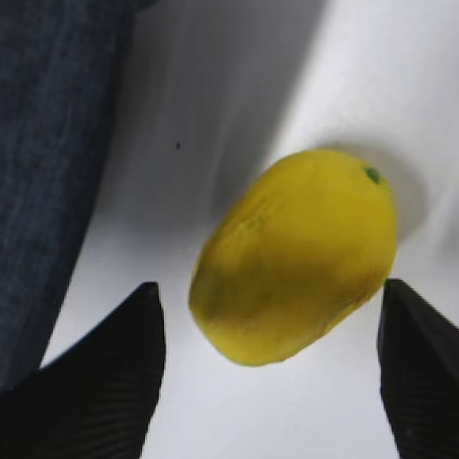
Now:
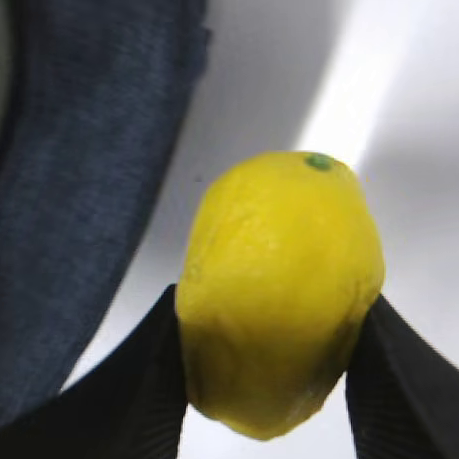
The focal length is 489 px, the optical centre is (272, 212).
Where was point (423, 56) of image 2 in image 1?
out of view
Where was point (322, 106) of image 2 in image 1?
[322, 44]
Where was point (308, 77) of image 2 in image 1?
[301, 7]
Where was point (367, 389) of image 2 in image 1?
on the gripper
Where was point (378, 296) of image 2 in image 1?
on the gripper
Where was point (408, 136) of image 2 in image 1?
[437, 73]
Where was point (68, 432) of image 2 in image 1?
on the gripper
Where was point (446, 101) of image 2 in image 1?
out of view
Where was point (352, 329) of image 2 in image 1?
on the gripper
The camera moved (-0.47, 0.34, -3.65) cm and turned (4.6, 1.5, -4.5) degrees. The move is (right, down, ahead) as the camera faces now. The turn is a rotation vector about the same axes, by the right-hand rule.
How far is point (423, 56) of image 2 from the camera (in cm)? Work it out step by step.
Same point in image 1: out of view, so can't triangulate
Depth ≈ 16.7 cm
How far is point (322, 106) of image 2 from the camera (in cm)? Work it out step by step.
Same point in image 1: (322, 44)
Lens distortion: small
Corrected for the turn = (322, 44) rotated by (-4.6, -1.5, 4.5) degrees = (319, 91)
Disparity in y = 91 - 106 = -15 px
Pixels from centre = 91 - 212 = -121 px
Depth = (focal length × move down - pixels from centre × move ahead) / disparity = (489 × 0.34 - (-121) × (-3.65)) / (-15) = (166.26 - 441.65) / (-15) = -275.39 / (-15) = 18.4 cm
